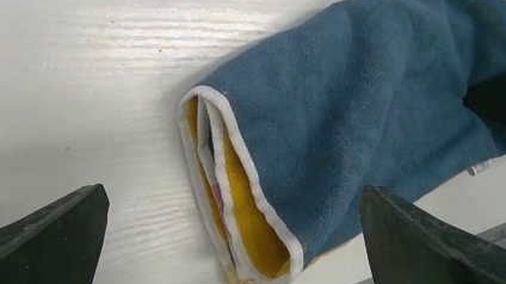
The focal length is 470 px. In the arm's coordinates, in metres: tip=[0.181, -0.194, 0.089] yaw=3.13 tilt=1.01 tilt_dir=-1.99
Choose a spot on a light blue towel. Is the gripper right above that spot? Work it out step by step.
Light blue towel: pixel (345, 103)
Where the gripper would land: (145, 180)
Error right in the image ≈ 0.103 m
Error up in the image ≈ 0.039 m
Image right, in the arm's axes = (cos(yaw), sin(yaw)) = (cos(3.13), sin(3.13)) = (-1.000, 0.012)
Image up, in the arm's axes = (-sin(yaw), cos(yaw)) = (-0.012, -1.000)
Move = error right × image right + error up × image up = 0.103 × (-1.000, 0.012) + 0.039 × (-0.012, -1.000) = (-0.103, -0.038) m
New position = tip + move = (0.181, -0.194) + (-0.103, -0.038) = (0.078, -0.232) m
Length of the move = √((-0.103)² + (-0.038)²) = 0.110 m
Lined up (within 0.02 m)? 0.110 ≥ 0.02, so no
